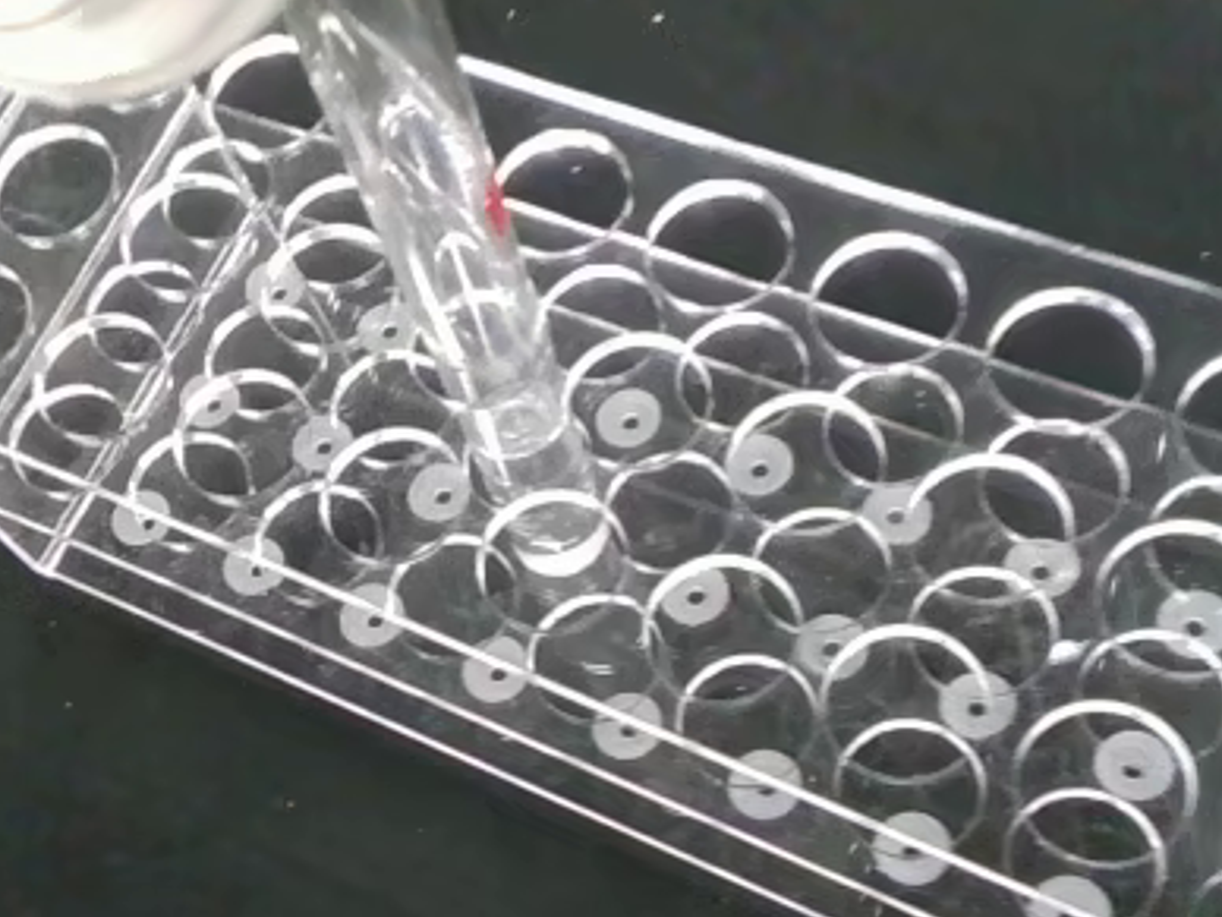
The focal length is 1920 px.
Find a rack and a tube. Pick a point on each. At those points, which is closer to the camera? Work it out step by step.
Rack: pixel (741, 669), depth: about 30.4 cm
Tube: pixel (451, 256), depth: about 23.4 cm
Compare the depths: 23.4 < 30.4
Answer: tube
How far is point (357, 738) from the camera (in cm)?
31.6
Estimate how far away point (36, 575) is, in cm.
34.0
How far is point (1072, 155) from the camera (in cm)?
32.8
